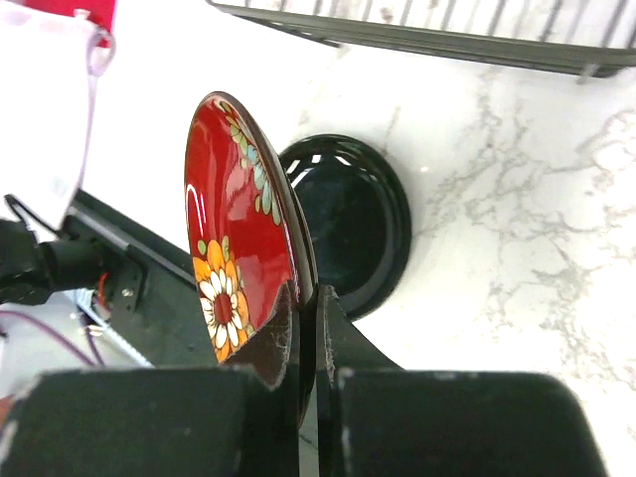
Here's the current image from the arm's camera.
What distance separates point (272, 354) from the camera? approx. 8.2 cm
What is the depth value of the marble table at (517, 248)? approx. 24.9 cm
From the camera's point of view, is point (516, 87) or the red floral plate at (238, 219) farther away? point (516, 87)
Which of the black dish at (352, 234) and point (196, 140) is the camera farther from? the black dish at (352, 234)
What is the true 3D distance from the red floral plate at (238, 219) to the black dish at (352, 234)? approx. 12.3 cm
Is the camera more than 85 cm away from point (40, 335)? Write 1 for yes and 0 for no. 0
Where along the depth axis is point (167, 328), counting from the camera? approx. 44.0 cm
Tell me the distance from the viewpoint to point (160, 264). approx. 44.9 cm
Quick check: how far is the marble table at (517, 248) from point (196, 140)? approx. 20.6 cm
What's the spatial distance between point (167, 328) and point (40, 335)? approx. 33.5 cm
